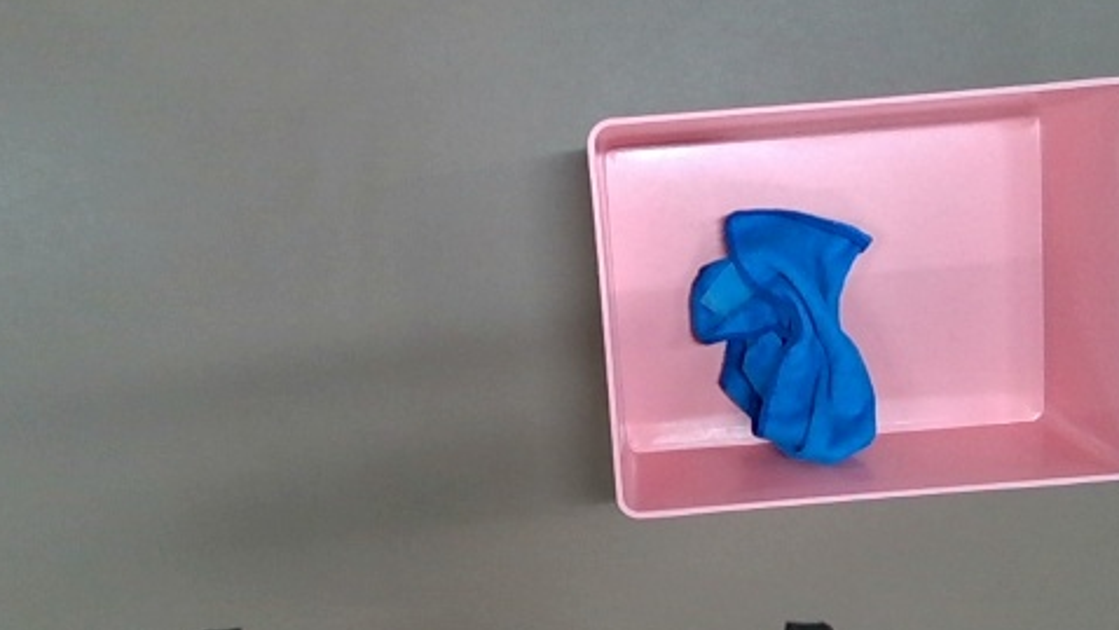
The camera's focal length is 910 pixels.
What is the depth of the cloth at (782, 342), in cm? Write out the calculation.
Physical size ≈ 16.3 cm
Opposite edges: (777, 211), (787, 454)
Size in pixels = √((787 - 777)² + (454 - 211)²) = 243 px
Depth = focal length × physical size / size in pixels = 910 × 16.3 / 243 = 61.0 cm
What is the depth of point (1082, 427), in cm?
60.2
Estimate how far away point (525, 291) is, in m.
0.635
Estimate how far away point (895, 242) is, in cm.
62.7
